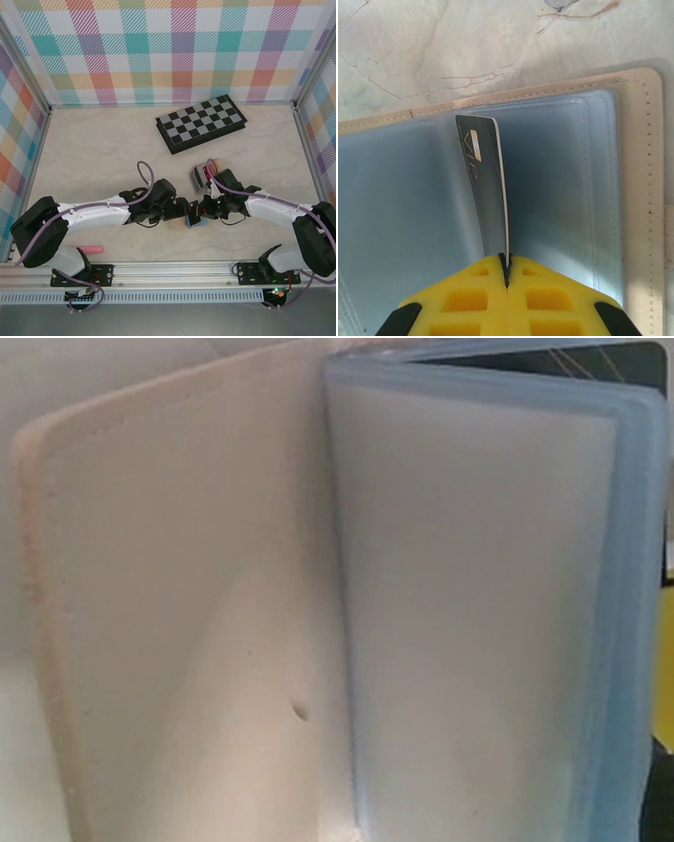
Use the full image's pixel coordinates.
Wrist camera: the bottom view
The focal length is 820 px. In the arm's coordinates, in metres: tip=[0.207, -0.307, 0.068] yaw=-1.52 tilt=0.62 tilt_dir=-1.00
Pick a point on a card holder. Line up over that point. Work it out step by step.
Card holder: at (242, 680)
Spot straight below the gripper: (139, 688)
Offset right in the picture ≈ 0.021 m
Offset up in the picture ≈ -0.004 m
Picture right, in the arm's axes = (cos(yaw), sin(yaw)) = (cos(-1.52), sin(-1.52)) = (0.051, -0.999)
Picture up, in the arm's axes = (-sin(yaw), cos(yaw)) = (0.999, 0.051)
Move = offset right · picture right + offset up · picture up = 0.021 · (0.051, -0.999) + (-0.004) · (0.999, 0.051) = (-0.003, -0.021) m
Goal = tip + move = (0.207, -0.307) + (-0.003, -0.021) = (0.204, -0.328) m
Distance to move = √((-0.003)² + (-0.021)²) = 0.021 m
Lined up to begin with (within 0.02 m)? 0.021 ≥ 0.02, so no
